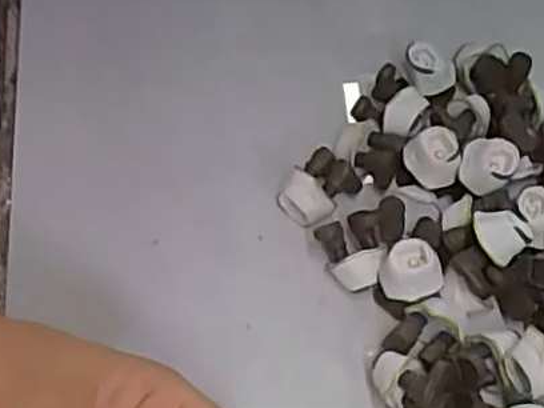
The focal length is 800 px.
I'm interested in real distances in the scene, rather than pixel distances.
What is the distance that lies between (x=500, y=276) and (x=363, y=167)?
0.254ft

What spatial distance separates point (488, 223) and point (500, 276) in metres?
0.02

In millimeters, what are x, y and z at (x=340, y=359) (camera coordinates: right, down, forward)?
(25, 57, 291)

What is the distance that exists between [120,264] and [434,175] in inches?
5.07

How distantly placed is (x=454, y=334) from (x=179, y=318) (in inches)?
4.18

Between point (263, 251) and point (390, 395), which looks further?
point (263, 251)

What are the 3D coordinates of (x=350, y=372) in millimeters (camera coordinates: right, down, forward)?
(29, 62, 288)

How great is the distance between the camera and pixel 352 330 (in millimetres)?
298

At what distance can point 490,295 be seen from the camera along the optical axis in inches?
11.21

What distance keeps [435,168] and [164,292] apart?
0.382 feet

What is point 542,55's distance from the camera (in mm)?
373

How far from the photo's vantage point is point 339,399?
11.17 inches

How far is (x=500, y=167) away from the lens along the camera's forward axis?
0.999ft

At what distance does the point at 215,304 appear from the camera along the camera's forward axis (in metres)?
0.32

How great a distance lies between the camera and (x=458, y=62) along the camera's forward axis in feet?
1.12

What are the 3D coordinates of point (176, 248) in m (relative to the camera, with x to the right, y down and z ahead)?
(-0.038, 0.018, 0.325)

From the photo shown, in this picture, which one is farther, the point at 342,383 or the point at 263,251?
the point at 263,251

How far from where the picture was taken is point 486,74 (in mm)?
338

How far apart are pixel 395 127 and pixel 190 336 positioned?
0.385 ft

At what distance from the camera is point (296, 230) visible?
1.049 feet
